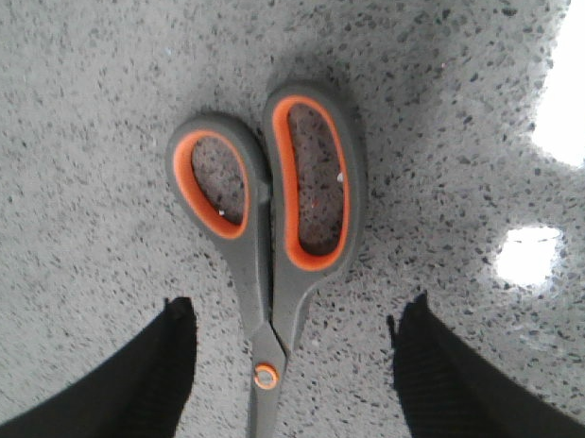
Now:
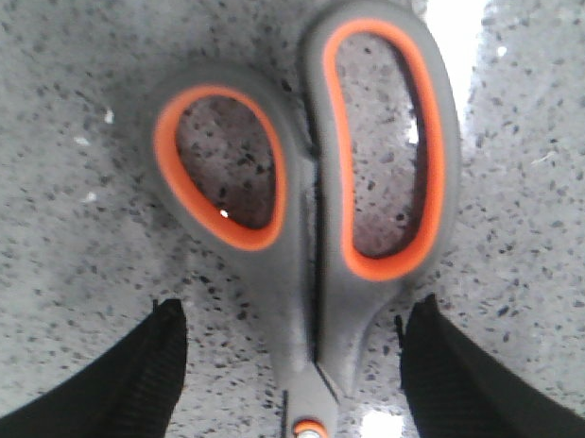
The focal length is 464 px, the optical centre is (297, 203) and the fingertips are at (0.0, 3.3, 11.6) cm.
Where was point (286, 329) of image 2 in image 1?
[251, 297]
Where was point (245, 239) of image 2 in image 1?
[227, 230]
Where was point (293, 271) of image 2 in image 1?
[254, 257]
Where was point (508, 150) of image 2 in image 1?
[408, 189]
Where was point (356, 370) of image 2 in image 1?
[298, 333]
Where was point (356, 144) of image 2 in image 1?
[304, 175]
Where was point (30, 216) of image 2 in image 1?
[107, 201]
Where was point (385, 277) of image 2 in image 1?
[312, 269]
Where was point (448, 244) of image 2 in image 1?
[364, 252]
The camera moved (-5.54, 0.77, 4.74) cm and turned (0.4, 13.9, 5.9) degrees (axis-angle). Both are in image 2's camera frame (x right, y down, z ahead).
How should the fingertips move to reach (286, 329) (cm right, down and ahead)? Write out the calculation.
Match in image 1: (251, 297)
Lens distortion: small
Without the rotation = (251, 297) rotated by (-0.4, -13.9, -5.9) degrees = (143, 316)
Parallax in x = 143 - 286 = -143 px
Pixels from centre = 143 - 297 = -154 px
Depth = (focal length · move right - pixels from centre · move ahead) / parallax = (464 · (-5.54) - (-154) · 4.74) / (-143) = (-2570.56 - (-729.96)) / (-143) = -1840.6 / (-143) = 12.9 cm
Right of the camera = (x - centre x) · depth / focal length = (286 - 297) · 12.9 / 464 = -0.3 cm
Down from the camera = (y - centre y) · depth / focal length = (329 - 203) · 12.9 / 464 = 3.5 cm
Offset = (right, down, depth) - fingertips = (-0.3, 3.5, 12.9) - (0.0, 3.3, 11.6) = (-0.3, 0.2, 1.3) cm
Is that point where the fingertips would close? maybe
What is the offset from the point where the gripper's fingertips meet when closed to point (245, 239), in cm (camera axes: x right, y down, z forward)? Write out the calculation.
Match in image 1: (227, 230)
Lens distortion: small
Without the rotation = (227, 230) rotated by (-0.4, -13.9, -5.9) degrees = (109, 249)
Parallax in x = 109 - 245 = -136 px
Pixels from centre = 109 - 297 = -188 px
Depth = (focal length · move right - pixels from centre · move ahead) / parallax = (464 · (-5.54) - (-188) · 4.74) / (-136) = (-2570.56 - (-891.12)) / (-136) = -1679.44 / (-136) = 12.3 cm
Right of the camera = (x - centre x) · depth / focal length = (245 - 297) · 12.3 / 464 = -1.4 cm
Down from the camera = (y - centre y) · depth / focal length = (239 - 203) · 12.3 / 464 = 1.0 cm
Offset = (right, down, depth) - fingertips = (-1.4, 1.0, 12.3) - (0.0, 3.3, 11.6) = (-1.4, -2.3, 0.7) cm
Is that point where the fingertips would close? no
